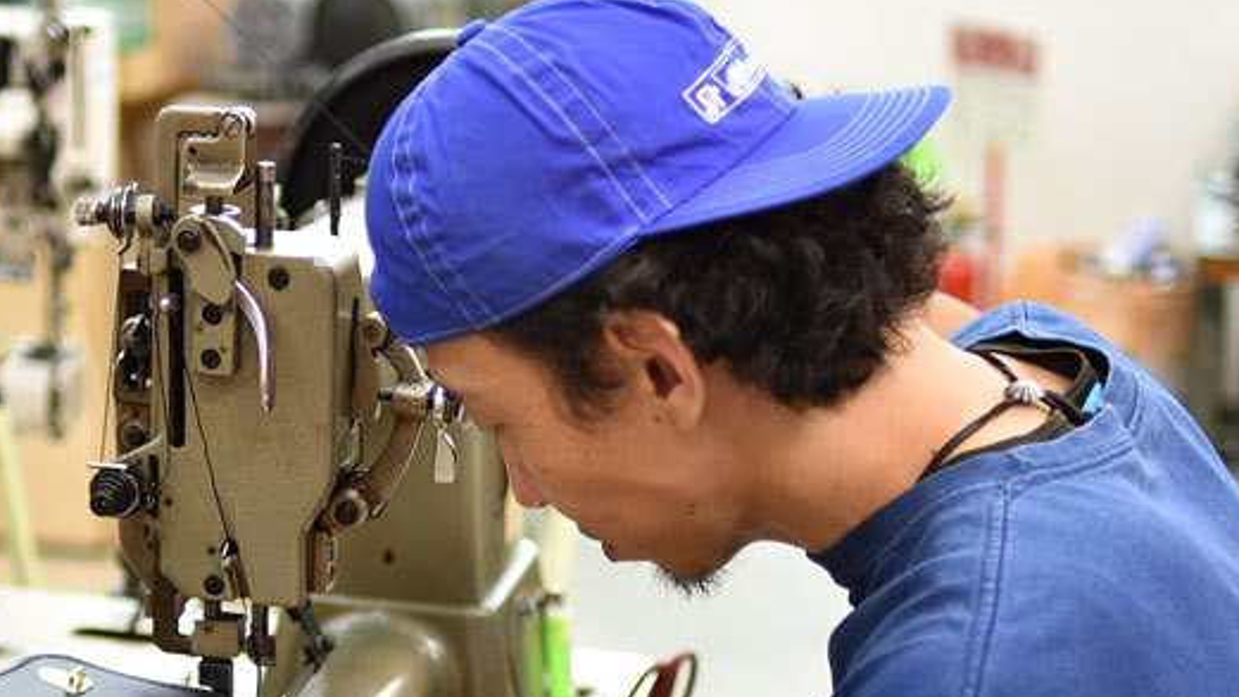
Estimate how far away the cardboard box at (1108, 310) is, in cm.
418.0
